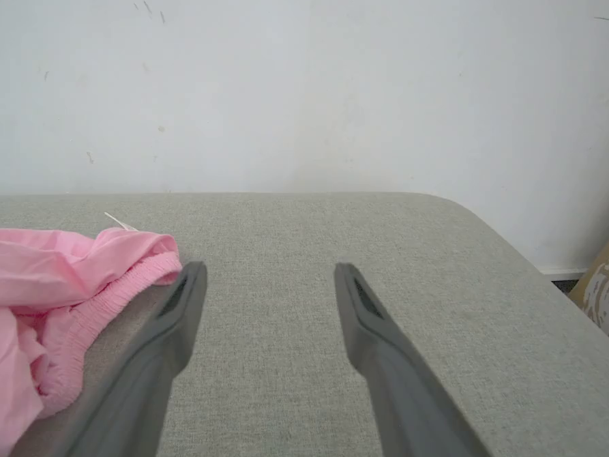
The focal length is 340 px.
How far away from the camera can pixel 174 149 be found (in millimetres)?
534

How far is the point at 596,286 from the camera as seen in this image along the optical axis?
749 mm

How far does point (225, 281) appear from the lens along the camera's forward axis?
0.279 m

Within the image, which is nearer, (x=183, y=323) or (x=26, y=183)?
(x=183, y=323)

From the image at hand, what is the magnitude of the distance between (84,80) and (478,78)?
596 mm

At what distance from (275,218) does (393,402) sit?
1.063ft

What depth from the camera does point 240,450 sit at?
176 mm

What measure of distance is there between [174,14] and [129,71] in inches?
4.06

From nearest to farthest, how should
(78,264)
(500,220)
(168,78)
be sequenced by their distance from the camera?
(78,264), (168,78), (500,220)

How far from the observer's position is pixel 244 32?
1.497 ft

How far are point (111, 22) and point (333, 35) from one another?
0.303 m

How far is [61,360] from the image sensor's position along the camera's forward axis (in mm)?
178

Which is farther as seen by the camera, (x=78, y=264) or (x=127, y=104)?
(x=127, y=104)

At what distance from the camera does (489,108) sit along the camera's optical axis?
57.9cm

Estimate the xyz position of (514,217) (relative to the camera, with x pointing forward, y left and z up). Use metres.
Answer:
(0.726, -0.426, 0.023)

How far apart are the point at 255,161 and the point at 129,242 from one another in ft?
1.185

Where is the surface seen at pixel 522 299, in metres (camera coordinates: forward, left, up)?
(0.318, -0.193, -0.064)

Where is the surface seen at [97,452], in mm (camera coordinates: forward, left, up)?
(52, 34, -37)

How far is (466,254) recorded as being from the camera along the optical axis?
370 millimetres

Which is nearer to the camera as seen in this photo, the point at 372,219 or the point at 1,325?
the point at 1,325

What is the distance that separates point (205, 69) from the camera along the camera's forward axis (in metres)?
0.475

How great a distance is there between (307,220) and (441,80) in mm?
337

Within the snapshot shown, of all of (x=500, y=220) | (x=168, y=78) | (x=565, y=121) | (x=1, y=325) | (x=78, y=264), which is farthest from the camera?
(x=500, y=220)
